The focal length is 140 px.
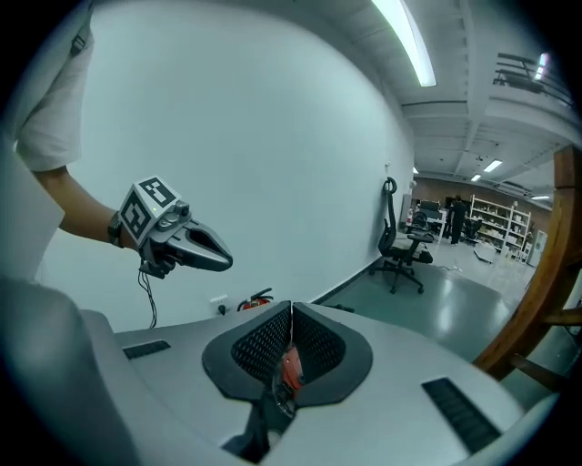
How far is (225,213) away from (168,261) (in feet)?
1.283

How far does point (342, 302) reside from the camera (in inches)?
44.50

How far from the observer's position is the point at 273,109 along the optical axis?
499mm

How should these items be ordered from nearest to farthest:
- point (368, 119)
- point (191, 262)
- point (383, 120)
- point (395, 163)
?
point (191, 262), point (368, 119), point (383, 120), point (395, 163)

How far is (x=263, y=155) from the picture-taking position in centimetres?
54.7

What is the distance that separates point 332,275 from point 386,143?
1539mm

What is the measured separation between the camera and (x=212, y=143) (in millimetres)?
418

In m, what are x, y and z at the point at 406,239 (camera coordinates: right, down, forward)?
(1.179, 0.065, 1.171)

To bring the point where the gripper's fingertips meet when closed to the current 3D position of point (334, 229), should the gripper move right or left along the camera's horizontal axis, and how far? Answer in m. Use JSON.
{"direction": "right", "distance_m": 0.308}

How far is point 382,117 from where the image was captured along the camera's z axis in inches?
40.83

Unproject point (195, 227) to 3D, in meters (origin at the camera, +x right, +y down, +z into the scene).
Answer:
(-0.167, -0.011, 0.207)

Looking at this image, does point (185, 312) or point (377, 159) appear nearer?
point (185, 312)

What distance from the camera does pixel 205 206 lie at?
0.473m

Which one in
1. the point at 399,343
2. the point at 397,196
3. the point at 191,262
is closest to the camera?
the point at 399,343

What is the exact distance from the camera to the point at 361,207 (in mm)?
1119

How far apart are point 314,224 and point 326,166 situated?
0.366 m

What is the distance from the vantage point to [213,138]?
0.414 meters

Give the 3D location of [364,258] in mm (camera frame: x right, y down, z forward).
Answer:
(807, 277, 1429)

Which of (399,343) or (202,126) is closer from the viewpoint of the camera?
(399,343)

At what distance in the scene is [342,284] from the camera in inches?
49.85

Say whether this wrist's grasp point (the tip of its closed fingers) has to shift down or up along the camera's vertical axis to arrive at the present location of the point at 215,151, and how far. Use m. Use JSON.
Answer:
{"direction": "up", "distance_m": 0.366}

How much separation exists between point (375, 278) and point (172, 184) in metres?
1.924

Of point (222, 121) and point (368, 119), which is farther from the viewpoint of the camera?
point (368, 119)

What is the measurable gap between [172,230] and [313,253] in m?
0.812

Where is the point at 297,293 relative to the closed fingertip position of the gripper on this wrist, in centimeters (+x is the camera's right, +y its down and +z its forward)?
(4.3, 37.4, 81.8)

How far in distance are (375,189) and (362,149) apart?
44.1cm

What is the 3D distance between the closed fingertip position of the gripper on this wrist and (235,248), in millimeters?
543
